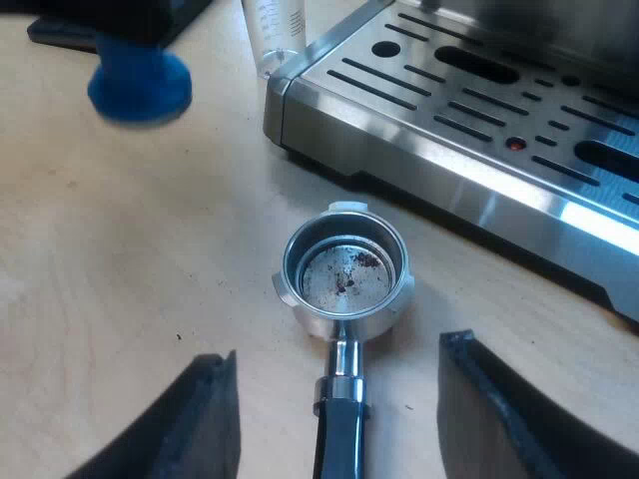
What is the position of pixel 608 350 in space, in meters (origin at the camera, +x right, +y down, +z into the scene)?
(0.143, 0.052, 0.316)

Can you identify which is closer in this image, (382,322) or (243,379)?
(382,322)

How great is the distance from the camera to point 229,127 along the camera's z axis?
0.446 metres

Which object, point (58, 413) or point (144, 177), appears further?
point (144, 177)

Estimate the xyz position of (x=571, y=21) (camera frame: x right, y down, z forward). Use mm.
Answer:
(145, -137, 369)

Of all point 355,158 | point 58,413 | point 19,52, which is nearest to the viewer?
point 58,413

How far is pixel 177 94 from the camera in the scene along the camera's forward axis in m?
0.301

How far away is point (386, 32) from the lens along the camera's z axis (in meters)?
0.408

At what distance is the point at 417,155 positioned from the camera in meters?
0.340

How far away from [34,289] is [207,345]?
115 millimetres

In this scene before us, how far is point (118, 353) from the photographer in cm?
33.1

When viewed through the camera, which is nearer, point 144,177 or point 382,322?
point 382,322

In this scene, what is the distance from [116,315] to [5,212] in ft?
0.408

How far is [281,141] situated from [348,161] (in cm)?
5.5

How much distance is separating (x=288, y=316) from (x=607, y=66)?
0.243 meters

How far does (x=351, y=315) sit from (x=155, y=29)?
0.151 metres

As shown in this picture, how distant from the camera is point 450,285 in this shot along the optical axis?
0.346m

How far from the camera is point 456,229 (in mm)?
372

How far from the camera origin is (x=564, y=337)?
32.2cm

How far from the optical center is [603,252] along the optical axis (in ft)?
0.978

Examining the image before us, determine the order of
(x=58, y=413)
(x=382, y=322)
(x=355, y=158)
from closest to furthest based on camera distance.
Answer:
1. (x=382, y=322)
2. (x=58, y=413)
3. (x=355, y=158)

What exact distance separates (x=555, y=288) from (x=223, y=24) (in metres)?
0.364

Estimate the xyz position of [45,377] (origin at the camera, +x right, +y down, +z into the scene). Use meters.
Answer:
(-0.149, 0.067, 0.324)
